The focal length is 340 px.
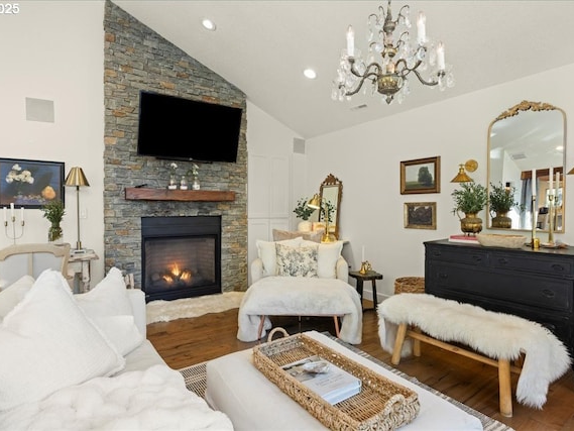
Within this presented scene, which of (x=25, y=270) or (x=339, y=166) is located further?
(x=339, y=166)

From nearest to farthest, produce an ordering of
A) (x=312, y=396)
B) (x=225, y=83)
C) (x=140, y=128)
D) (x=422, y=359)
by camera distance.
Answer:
(x=312, y=396)
(x=422, y=359)
(x=140, y=128)
(x=225, y=83)

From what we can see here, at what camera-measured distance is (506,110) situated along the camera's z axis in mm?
2983

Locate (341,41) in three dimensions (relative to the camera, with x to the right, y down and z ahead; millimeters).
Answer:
(510, -1617, 3193)

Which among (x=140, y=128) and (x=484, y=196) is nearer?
(x=484, y=196)

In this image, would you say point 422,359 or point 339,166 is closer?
point 422,359

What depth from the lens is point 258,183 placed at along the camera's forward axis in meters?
5.00

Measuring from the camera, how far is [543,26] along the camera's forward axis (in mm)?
2392

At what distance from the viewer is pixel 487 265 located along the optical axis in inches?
102

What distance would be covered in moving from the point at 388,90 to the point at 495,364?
1702 millimetres

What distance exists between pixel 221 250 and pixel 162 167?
4.36 ft

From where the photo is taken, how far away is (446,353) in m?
2.76

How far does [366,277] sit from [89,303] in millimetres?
2713

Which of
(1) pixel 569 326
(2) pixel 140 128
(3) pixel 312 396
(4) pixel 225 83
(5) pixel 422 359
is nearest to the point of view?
(3) pixel 312 396

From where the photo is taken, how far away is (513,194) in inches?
115

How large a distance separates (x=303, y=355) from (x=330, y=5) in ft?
8.86

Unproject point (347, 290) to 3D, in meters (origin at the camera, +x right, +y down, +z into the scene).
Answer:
(0.54, 0.66, 3.04)

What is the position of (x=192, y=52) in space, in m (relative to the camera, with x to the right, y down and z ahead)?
(-1.19, -2.05, 4.37)

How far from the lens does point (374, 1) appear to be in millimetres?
2686

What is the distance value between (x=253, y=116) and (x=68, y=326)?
4.03 meters

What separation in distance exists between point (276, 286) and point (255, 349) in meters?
1.35

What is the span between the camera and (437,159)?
355cm

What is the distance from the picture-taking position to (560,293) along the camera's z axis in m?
2.21
